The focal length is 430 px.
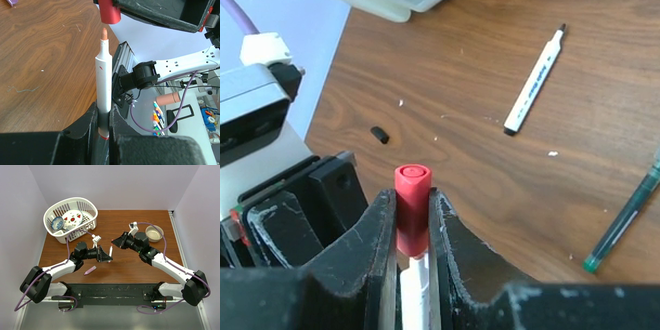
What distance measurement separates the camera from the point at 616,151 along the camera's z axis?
339 mm

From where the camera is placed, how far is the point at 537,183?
0.383 meters

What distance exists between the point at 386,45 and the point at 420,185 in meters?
0.493

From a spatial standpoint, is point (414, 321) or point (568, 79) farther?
point (568, 79)

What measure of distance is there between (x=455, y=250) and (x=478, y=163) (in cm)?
34.5

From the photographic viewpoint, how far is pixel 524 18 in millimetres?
426

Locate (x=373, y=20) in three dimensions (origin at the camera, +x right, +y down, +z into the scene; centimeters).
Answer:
(-10.1, -21.9, 63.0)

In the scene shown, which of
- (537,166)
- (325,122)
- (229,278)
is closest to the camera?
(229,278)

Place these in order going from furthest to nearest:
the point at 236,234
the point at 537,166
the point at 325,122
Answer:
1. the point at 325,122
2. the point at 537,166
3. the point at 236,234

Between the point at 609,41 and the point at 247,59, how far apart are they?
0.942ft

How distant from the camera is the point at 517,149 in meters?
0.405

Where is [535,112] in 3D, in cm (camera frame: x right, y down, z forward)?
(8.8, -4.8, 39.7)

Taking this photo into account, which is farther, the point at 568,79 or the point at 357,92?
the point at 357,92

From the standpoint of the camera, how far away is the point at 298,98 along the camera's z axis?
72.0 centimetres

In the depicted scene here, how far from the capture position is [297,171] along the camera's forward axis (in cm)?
22.3

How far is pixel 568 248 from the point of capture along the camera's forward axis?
0.353 metres

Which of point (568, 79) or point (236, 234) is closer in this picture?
point (236, 234)

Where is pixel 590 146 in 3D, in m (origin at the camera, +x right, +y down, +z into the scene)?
(0.122, -0.015, 0.354)

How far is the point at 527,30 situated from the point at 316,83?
42.9 cm

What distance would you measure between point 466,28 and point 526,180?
19.8cm

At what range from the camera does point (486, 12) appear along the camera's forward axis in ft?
1.526

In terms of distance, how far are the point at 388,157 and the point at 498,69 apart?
0.612 feet

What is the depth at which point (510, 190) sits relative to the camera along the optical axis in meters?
0.402
